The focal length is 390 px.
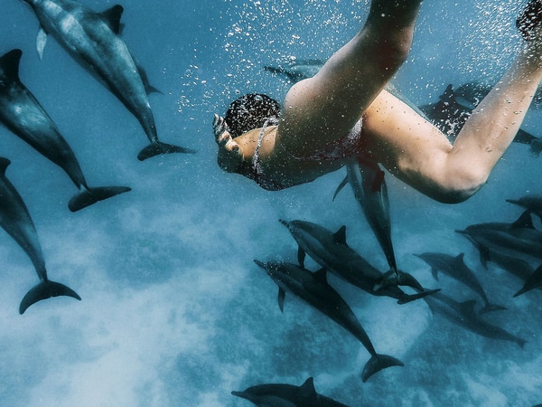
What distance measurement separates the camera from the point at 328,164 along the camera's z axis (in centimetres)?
237

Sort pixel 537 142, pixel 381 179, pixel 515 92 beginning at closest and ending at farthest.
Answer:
pixel 515 92
pixel 381 179
pixel 537 142

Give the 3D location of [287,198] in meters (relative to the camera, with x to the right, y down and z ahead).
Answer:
(0.71, -0.21, 16.17)

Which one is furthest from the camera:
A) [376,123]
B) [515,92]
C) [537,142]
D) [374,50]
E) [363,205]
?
[537,142]

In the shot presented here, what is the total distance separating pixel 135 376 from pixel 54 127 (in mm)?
5786

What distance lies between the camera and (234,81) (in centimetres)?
4195

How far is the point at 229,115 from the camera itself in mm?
3206

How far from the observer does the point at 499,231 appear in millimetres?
5968

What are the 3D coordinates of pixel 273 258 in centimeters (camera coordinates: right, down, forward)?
(8, 153, 1106)

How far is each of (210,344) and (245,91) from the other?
92.1 feet

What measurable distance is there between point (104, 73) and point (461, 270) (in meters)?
6.43

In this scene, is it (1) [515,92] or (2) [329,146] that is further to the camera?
(2) [329,146]

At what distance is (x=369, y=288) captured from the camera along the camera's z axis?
14.7 feet

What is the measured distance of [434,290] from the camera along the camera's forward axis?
4.29 m

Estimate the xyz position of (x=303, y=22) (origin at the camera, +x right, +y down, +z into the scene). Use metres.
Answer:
(3.52, -19.60, 42.41)

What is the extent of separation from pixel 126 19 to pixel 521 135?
51.7m

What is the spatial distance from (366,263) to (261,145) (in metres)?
2.75

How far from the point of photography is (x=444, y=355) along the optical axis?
8.03 metres

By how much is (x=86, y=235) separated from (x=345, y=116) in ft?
41.2

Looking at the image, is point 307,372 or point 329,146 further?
point 307,372

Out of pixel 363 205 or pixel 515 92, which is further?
pixel 363 205

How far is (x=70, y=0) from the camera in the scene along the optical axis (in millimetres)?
4267

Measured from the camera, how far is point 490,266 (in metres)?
10.9
